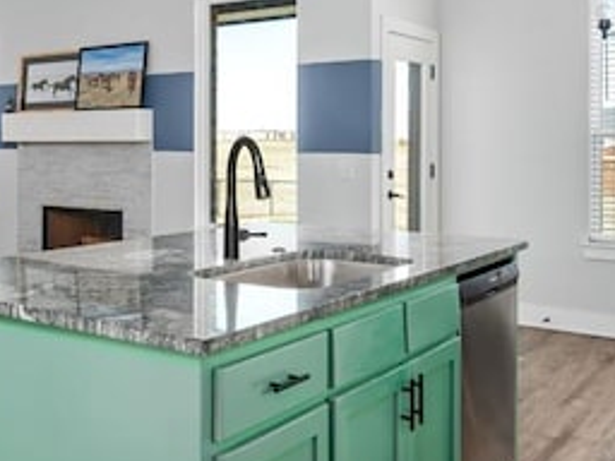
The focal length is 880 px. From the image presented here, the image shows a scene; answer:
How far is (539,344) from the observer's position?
5828 millimetres

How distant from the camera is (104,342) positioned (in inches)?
69.9

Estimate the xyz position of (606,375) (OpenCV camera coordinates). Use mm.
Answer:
(1540, 754, 5153)

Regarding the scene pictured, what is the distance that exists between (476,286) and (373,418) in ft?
2.76

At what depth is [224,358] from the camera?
173 cm

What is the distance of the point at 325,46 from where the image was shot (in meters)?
5.67

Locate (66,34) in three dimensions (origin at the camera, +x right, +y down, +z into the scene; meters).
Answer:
(-1.94, -1.58, 6.80)

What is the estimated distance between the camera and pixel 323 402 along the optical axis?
2095 millimetres

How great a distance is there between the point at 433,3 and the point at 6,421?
202 inches

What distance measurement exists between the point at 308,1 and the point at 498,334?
123 inches

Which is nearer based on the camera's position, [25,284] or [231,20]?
[25,284]

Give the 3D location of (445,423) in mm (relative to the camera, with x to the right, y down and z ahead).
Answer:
(390, 566, 2788)

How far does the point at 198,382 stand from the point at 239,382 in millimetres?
121

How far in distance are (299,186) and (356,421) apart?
12.2ft

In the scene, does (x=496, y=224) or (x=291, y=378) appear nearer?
(x=291, y=378)

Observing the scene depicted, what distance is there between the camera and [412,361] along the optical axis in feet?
8.30

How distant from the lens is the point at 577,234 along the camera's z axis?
6.19m

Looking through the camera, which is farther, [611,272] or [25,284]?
[611,272]

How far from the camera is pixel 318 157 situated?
5806 mm

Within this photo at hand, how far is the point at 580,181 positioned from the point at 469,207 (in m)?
0.73

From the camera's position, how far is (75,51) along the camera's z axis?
676cm
